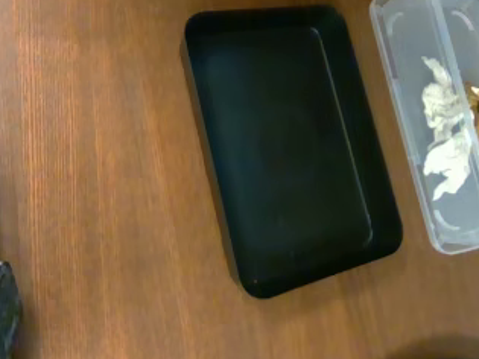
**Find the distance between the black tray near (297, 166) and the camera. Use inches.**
20.6 in.

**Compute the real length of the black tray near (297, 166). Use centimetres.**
28.3 cm.

